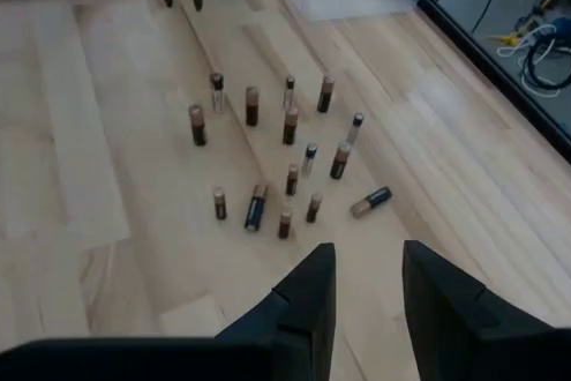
(1) Turn the picture a full 360 degrees. Is the copper battery @ (344, 148) now to the left or right of the copper-topped battery @ (252, 91)?
Solution: right
(2) Suppose someone nudged the copper-topped battery @ (252, 91) farther from the gripper. In the camera's view, would it shift left or right?
Solution: left
